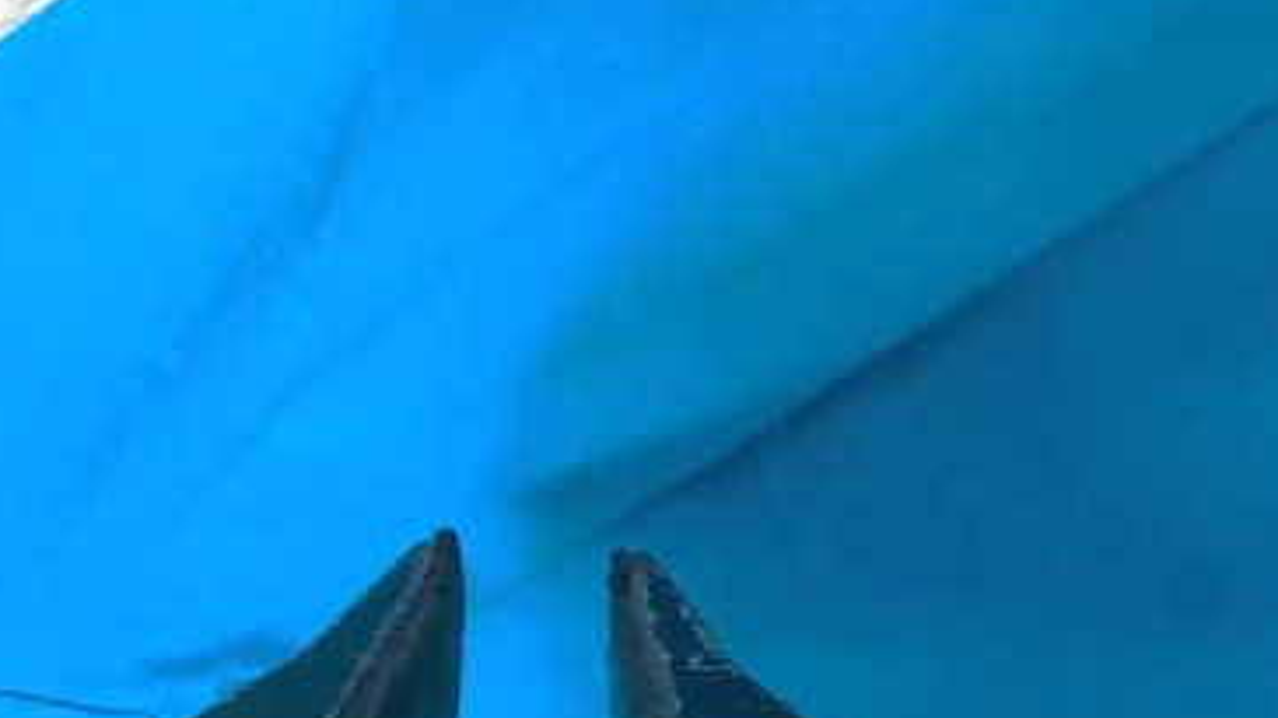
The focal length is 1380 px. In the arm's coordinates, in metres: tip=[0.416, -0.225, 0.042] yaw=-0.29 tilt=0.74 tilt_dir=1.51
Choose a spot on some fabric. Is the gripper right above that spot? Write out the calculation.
Fabric: at (978, 110)
Spot straight below the gripper: (579, 527)
Gap right in the image: about 0.045 m
Gap up in the image: about 0.051 m
Image right, in the arm's axes = (cos(yaw), sin(yaw)) = (cos(-0.29), sin(-0.29)) = (0.958, -0.286)
Image up, in the arm's axes = (-sin(yaw), cos(yaw)) = (0.286, 0.958)
Move = gap right * image right + gap up * image up = 0.045 * (0.958, -0.286) + 0.051 * (0.286, 0.958) = (0.058, 0.036) m
Goal = tip + move = (0.416, -0.225) + (0.058, 0.036) = (0.474, -0.189) m
Length of the move = sqrt(0.058^2 + 0.036^2) = 0.068 m
Lined up (within 0.02 m)? 0.068 >= 0.02, so no
